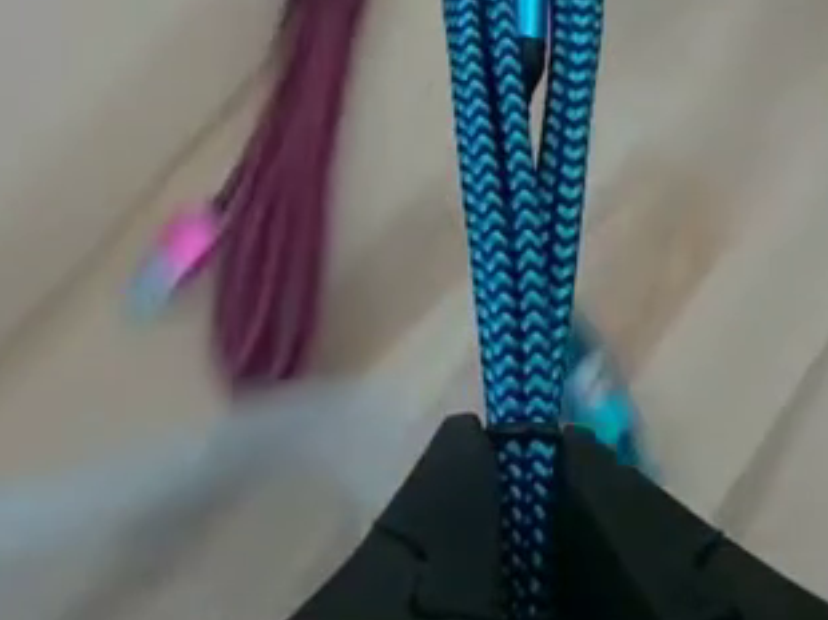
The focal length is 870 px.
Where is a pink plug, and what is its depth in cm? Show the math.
Location: (188, 236)
Opposite edges: (128, 303), (216, 209)
Size in pixels = √((216 − 128)² + (303 − 209)²) = 129 px
Actual size ≈ 3.5 cm
Depth = focal length × actual size / size in pixels = 870 × 3.5 / 129 = 23.6 cm
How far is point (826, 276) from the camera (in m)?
0.28
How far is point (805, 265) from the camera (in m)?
0.28
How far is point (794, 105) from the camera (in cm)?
28.5
